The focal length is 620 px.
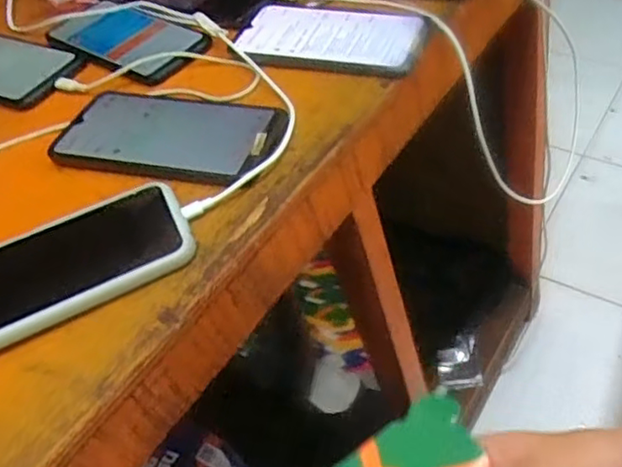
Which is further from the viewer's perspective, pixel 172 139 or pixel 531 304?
pixel 531 304

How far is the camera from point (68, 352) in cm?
40.0

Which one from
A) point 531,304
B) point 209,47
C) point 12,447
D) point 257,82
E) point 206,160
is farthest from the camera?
point 531,304

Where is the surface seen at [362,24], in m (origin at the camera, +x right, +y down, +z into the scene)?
(0.047, -0.186, 0.549)

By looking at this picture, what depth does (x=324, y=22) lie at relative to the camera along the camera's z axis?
0.566 m

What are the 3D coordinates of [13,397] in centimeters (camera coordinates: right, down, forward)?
(-16.1, 9.1, 39.0)

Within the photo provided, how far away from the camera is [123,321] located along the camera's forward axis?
1.321 feet

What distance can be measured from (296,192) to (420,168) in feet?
2.203

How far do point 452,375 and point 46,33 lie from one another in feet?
2.634

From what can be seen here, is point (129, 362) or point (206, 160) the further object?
point (206, 160)

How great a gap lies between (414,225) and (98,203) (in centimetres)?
77.5

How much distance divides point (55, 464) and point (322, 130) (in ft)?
0.899

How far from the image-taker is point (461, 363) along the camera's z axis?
3.601ft

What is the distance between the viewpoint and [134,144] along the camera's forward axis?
50.7cm

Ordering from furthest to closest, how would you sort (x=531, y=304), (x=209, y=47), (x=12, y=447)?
(x=531, y=304), (x=209, y=47), (x=12, y=447)

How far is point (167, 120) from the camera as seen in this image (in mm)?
520

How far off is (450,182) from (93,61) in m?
0.649

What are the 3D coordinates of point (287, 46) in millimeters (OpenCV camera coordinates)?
(-18, -164, 555)

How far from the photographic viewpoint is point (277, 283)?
460 millimetres

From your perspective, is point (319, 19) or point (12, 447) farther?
point (319, 19)

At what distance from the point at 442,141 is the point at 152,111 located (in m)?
0.608

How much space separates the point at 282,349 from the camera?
1195 millimetres

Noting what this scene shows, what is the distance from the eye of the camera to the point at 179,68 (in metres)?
0.581
